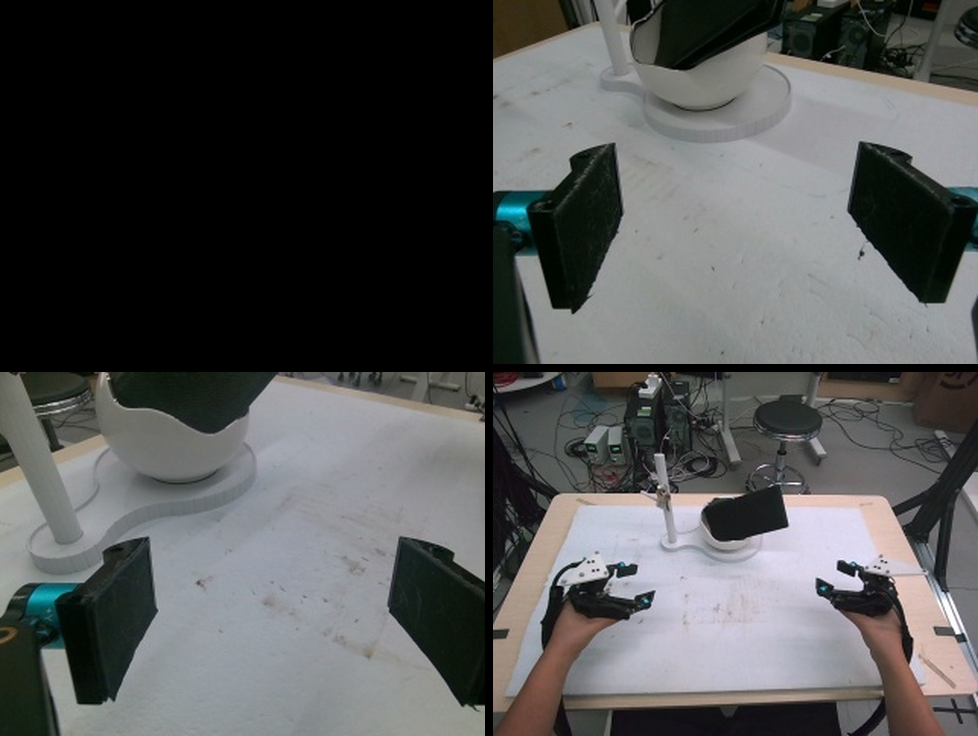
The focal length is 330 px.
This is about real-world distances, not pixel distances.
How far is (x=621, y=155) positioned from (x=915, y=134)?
0.905 feet

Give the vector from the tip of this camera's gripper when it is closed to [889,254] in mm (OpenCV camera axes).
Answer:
(43, 14, -18)

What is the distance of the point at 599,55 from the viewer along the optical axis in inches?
20.16

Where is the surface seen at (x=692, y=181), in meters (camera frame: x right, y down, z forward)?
(-0.037, -0.001, 0.280)

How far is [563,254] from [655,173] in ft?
0.73

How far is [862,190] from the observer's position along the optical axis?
0.11 metres

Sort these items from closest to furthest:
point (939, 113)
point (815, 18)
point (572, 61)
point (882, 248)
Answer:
point (882, 248)
point (939, 113)
point (572, 61)
point (815, 18)

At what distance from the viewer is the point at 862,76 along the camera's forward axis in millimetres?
445

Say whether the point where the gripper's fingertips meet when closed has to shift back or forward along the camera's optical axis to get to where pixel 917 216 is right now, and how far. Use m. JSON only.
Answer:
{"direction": "back", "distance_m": 0.029}

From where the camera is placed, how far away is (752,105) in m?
0.34

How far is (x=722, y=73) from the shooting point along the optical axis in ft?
0.96

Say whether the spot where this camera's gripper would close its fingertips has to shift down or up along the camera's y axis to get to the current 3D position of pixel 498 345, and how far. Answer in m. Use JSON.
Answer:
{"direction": "down", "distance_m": 0.016}

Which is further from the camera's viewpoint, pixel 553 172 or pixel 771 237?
pixel 553 172

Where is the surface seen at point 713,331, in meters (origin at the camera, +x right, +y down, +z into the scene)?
(-0.013, 0.084, 0.185)

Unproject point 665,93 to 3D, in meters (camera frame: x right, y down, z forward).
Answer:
(-0.069, -0.086, 0.315)

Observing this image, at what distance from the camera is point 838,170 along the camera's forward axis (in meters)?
0.28

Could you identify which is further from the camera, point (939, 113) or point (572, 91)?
point (572, 91)

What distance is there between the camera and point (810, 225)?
0.788 feet

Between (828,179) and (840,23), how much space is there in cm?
152.0

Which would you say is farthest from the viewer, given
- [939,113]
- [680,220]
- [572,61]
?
[572,61]

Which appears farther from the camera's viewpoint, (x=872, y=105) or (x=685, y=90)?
(x=872, y=105)

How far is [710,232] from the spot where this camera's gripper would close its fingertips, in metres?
0.13

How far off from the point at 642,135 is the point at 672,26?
0.11m

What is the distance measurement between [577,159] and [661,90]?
236mm

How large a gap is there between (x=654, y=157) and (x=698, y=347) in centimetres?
18.1

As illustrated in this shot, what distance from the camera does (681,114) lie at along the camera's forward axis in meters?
0.34

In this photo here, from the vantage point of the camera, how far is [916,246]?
0.08 meters
